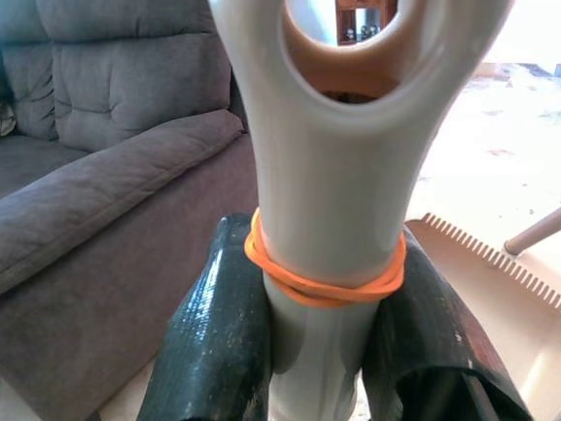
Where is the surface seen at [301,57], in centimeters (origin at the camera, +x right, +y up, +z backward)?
(0.4, 2.8, -7.2)

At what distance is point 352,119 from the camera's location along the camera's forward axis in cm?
6.5

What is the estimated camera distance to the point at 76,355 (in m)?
0.72

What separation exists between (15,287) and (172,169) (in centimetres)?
34.1

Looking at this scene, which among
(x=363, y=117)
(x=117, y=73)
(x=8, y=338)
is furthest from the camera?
(x=117, y=73)

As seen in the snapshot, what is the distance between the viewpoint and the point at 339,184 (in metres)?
0.07

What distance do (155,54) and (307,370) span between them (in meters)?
0.94

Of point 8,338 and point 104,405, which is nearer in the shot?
point 8,338

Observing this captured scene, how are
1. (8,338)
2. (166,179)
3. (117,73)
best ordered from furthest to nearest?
(117,73), (166,179), (8,338)

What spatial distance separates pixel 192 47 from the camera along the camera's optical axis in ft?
2.79

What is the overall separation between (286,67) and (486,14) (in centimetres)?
3.2

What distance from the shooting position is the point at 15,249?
1.964 ft

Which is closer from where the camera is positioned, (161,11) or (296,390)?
(296,390)

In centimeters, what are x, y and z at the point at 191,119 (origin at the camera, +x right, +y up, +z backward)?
(-20.0, 20.5, -88.3)

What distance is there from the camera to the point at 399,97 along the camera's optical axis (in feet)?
0.22

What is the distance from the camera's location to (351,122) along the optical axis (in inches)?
2.57

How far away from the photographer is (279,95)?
66mm

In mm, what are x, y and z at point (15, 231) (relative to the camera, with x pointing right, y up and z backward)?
(-410, -33, -611)

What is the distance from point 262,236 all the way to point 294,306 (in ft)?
0.04

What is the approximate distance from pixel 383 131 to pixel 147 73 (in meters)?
0.94

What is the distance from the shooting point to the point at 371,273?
6.2 centimetres

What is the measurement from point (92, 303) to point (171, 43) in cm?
56.4
